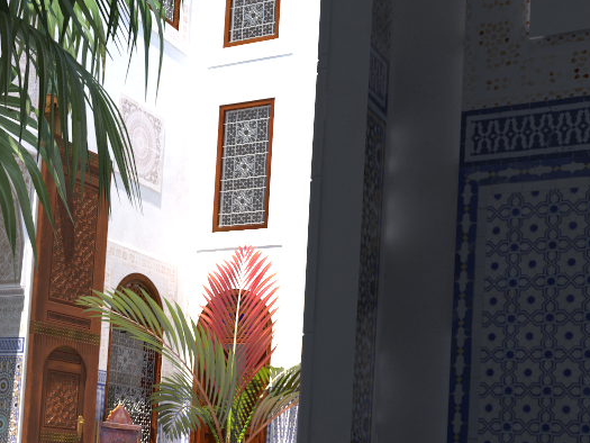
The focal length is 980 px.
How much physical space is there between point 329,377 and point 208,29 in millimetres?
6783

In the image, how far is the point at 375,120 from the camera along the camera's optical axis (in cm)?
173

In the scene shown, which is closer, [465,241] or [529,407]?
[529,407]

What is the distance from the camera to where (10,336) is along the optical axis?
5.78 metres

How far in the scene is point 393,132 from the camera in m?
1.78

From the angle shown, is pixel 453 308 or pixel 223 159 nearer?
pixel 453 308

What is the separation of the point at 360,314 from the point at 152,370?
555cm

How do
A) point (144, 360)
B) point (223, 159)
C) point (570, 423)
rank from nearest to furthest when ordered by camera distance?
point (570, 423), point (144, 360), point (223, 159)

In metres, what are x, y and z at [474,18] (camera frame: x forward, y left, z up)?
(1.75, -0.30, 0.33)

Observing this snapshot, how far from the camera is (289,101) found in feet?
24.4

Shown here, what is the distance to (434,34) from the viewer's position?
180 cm

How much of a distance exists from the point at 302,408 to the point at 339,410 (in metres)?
0.06

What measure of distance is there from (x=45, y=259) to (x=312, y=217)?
15.3 ft

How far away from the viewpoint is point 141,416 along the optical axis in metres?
6.77

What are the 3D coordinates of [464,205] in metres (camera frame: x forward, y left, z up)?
(1.67, -0.28, 0.02)

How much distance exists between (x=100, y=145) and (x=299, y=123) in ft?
15.3

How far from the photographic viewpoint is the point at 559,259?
1.58m

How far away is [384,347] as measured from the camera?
1684 millimetres

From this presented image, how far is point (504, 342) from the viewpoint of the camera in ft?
5.19

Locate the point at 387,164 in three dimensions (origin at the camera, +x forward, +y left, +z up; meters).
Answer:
(1.77, -0.16, 0.09)

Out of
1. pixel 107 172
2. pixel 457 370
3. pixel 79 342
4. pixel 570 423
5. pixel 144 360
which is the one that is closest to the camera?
pixel 570 423

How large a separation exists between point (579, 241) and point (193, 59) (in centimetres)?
641
